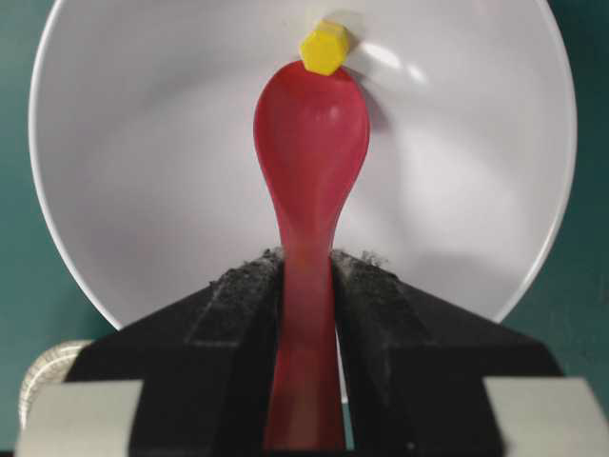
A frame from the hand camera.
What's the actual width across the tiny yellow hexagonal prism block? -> 0.7 in
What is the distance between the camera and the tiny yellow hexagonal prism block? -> 7.9 in
